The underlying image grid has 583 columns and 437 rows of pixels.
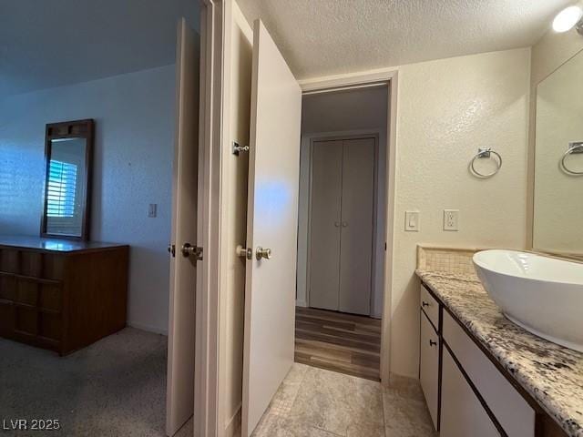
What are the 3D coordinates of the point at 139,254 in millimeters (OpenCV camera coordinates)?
(-1361, 323, 2045)

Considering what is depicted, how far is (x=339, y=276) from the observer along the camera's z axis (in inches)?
109

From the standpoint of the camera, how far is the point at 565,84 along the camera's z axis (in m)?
1.07

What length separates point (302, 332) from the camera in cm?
220

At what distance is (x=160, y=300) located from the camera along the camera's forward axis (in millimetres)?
1973

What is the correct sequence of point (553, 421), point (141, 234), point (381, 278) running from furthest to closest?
point (381, 278)
point (141, 234)
point (553, 421)

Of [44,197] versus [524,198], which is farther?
[44,197]

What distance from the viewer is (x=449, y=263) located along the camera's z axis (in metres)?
1.37

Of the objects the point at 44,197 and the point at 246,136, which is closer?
the point at 246,136

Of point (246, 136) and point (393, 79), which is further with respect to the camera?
point (393, 79)

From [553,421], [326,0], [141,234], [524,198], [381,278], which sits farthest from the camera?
[381,278]

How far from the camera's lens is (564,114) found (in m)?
1.08

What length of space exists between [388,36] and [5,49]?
9.13 feet

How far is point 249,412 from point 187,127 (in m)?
1.38

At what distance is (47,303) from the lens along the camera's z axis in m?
1.70

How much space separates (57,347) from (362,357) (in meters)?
2.28

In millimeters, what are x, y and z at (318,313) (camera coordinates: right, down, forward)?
(316, 1119, 2678)

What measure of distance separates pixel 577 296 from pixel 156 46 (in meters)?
2.49

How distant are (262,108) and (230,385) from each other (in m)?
1.34

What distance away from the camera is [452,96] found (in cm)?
139

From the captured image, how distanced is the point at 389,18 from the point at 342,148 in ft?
5.43

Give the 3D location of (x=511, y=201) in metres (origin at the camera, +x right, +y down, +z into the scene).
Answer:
(1.27, -0.10, 1.31)

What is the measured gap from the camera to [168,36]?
1592 mm
